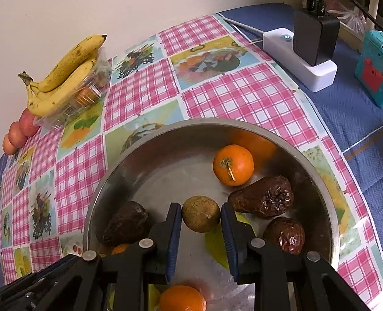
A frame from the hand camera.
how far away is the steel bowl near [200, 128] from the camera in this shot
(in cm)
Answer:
The camera is 17.7 centimeters from the steel bowl near [200, 128].
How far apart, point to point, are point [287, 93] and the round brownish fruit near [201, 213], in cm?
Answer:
About 16.6 centimeters apart.
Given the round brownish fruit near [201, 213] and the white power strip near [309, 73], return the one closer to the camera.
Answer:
The closer one is the round brownish fruit.
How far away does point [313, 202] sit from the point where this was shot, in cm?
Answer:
About 12.2 centimeters.
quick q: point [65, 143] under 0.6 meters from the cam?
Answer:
Yes.
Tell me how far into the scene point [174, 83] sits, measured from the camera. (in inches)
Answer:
Point [174, 83] sits about 9.6 inches away.
